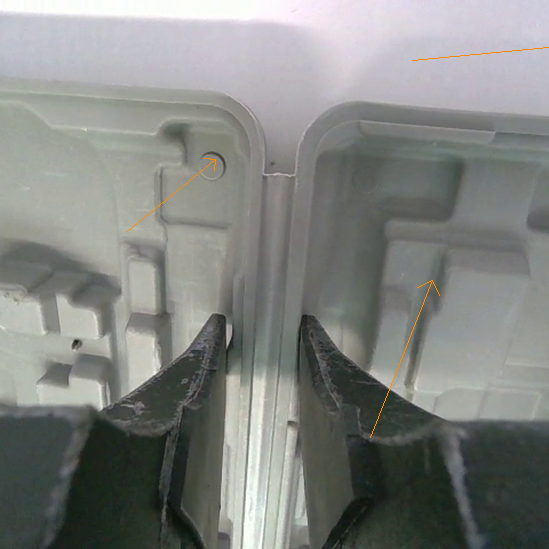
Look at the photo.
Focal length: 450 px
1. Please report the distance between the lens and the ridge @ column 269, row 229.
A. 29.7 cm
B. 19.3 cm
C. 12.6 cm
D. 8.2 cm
C. 12.6 cm
